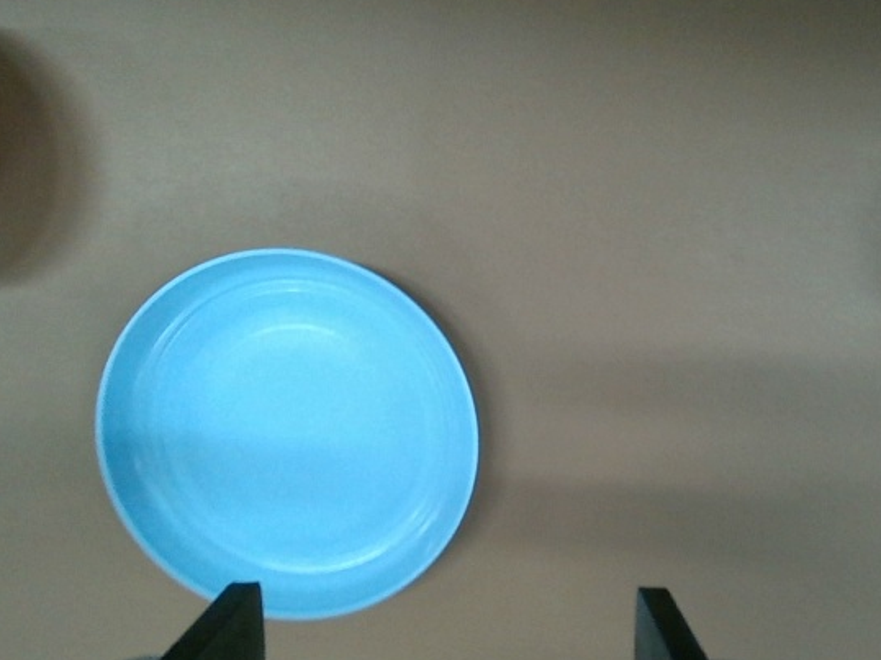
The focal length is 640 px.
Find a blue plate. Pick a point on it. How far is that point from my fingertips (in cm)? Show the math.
Where the fingertips would meet: pixel (455, 601), depth ≈ 16.4 cm
Blue plate: pixel (287, 426), depth ≈ 34.9 cm
Ahead = object depth - fingertip depth = 34.9 - 16.4 = 18.5 cm
Right of the fingertips ≈ -10.5 cm
Down from the fingertips ≈ -2.9 cm
Total distance = √(ahead² + right² + down²) = √(18.5² + (-10.5)² + (-2.9)²) = 21.5 cm
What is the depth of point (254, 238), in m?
0.338
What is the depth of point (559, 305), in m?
0.345
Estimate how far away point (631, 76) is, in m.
0.327
